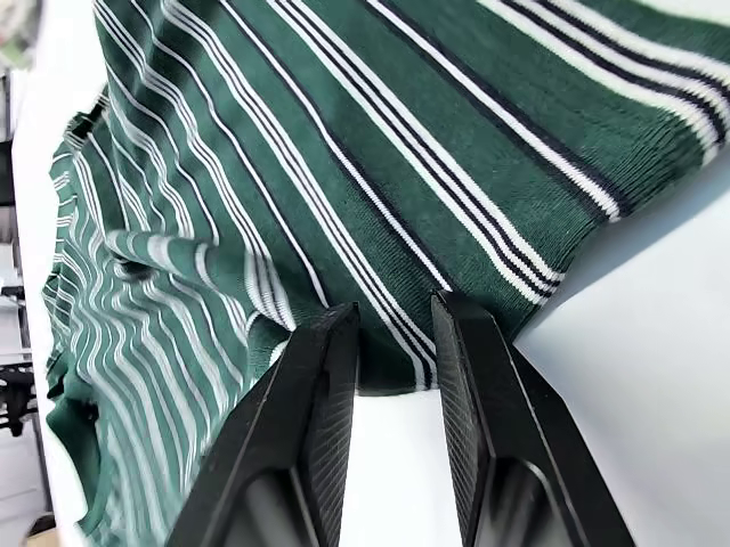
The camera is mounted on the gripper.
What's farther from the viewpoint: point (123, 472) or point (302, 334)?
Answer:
Point (123, 472)
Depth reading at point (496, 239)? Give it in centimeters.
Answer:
About 8.6 centimetres
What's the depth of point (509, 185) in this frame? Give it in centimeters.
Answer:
About 8.6 centimetres
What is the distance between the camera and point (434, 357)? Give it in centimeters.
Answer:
About 9.6 centimetres
